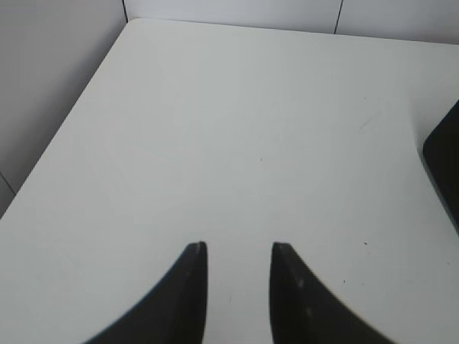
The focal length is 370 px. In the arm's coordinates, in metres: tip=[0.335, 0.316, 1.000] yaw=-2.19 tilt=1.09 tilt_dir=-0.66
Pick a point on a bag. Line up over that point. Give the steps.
Bag: pixel (454, 171)
Where the gripper would land: below the image
Gap right in the image ≈ 0.236 m
Gap up in the image ≈ 0.204 m
Image right, in the arm's axes = (cos(yaw), sin(yaw)) = (cos(-2.19), sin(-2.19)) = (-0.580, -0.814)
Image up, in the arm's axes = (-sin(yaw), cos(yaw)) = (0.814, -0.580)
Move = gap right × image right + gap up × image up = 0.236 × (-0.580, -0.814) + 0.204 × (0.814, -0.580) = (0.029, -0.310) m
Goal = tip + move = (0.335, 0.316) + (0.029, -0.310) = (0.364, 0.006) m
Length of the move = √(0.029² + (-0.310)²) = 0.311 m
Already lined up (within 0.02 m)? 0.311 ≥ 0.02, so no
